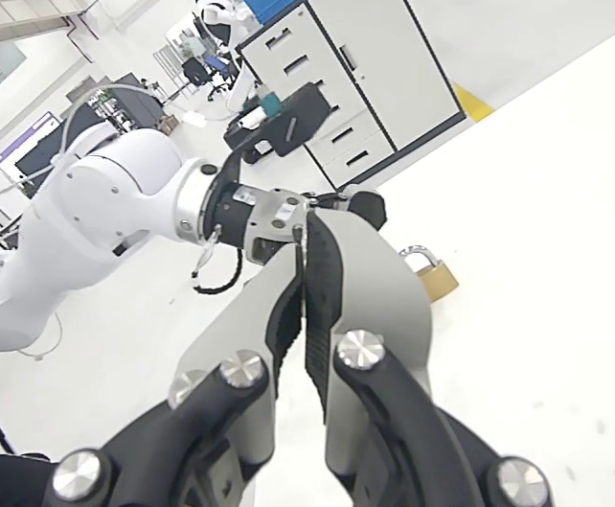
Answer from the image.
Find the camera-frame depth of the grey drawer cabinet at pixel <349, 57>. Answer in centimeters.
199.7 cm
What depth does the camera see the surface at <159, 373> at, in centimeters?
232.3 cm
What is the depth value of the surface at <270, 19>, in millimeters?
1971 mm
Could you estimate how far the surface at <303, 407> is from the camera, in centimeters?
46.5 cm
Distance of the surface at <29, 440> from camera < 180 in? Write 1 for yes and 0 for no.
1
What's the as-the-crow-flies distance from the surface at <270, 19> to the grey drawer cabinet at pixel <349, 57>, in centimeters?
38.6 cm
